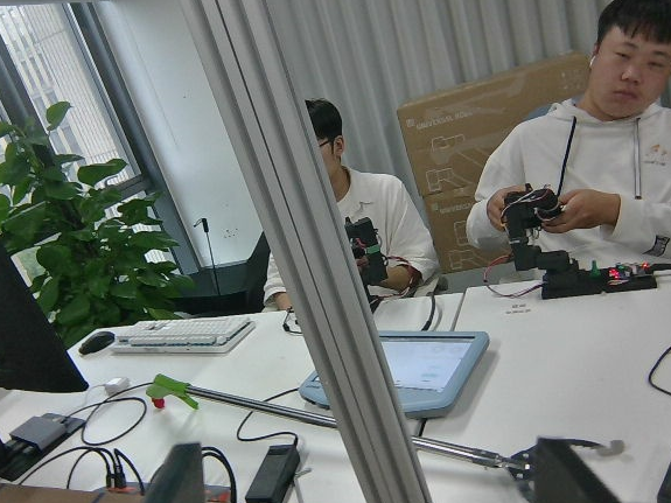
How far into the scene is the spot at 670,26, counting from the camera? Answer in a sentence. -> The distance from the camera to the spot at 670,26 is 3.5 ft.
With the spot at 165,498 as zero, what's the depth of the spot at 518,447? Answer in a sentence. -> In this image, the spot at 518,447 is behind the spot at 165,498 by roughly 2.0 ft.
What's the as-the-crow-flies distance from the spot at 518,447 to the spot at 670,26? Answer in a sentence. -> The spot at 518,447 and the spot at 670,26 sit about 2.9 ft from each other.
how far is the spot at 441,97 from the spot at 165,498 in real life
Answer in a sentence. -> From the spot at 165,498 to the spot at 441,97 it is 9.3 ft.
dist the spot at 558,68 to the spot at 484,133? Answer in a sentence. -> The distance of the spot at 558,68 from the spot at 484,133 is about 1.5 ft.
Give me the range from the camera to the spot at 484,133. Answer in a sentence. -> In camera coordinates, the spot at 484,133 has a depth of 9.1 ft.
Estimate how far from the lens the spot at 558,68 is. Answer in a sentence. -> In this image, the depth of the spot at 558,68 is roughly 8.6 ft.
